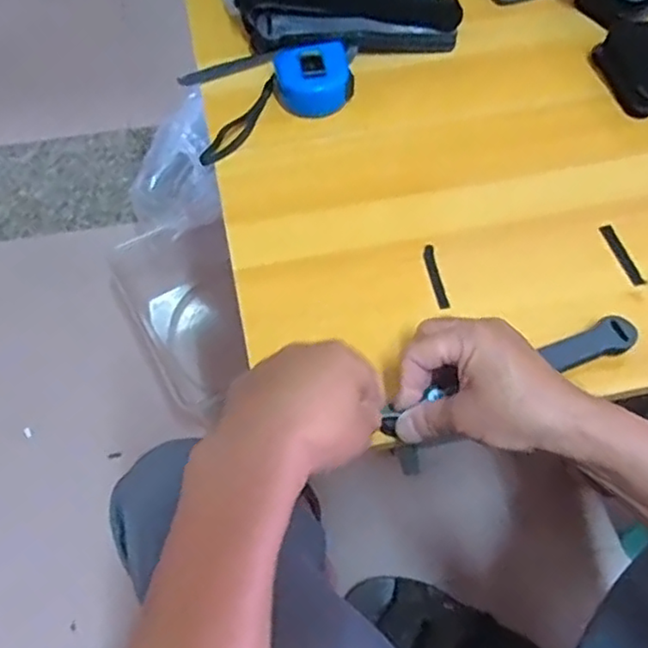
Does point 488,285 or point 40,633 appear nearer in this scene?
point 488,285

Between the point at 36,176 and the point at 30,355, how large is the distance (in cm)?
38.9

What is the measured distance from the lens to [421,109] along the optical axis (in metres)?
0.63

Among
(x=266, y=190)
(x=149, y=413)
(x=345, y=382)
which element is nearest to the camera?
(x=345, y=382)

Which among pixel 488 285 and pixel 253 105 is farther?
pixel 253 105

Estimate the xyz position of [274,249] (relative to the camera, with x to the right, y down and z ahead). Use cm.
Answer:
(-4.0, -6.1, 53.9)

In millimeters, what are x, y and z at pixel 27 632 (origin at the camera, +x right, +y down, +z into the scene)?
(-382, 399, 851)

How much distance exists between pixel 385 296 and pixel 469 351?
12.9 cm

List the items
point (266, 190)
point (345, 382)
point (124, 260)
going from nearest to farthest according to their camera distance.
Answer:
point (345, 382) → point (266, 190) → point (124, 260)

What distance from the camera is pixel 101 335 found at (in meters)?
1.05

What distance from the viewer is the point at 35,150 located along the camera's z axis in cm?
127.6

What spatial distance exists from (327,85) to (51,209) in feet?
2.56

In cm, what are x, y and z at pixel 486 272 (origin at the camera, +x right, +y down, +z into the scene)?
(13.0, -4.2, 53.1)

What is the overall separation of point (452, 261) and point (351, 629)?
0.936 ft

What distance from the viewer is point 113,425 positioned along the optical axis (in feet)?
3.22

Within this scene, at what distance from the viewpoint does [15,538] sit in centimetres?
91.1

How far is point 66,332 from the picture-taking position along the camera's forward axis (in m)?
1.06

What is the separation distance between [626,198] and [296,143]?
29.3 cm

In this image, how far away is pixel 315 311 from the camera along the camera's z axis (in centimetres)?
51.7

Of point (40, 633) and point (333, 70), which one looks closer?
point (333, 70)

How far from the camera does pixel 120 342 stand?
1041mm

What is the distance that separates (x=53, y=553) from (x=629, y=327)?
0.79 m

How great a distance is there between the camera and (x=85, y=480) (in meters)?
0.94
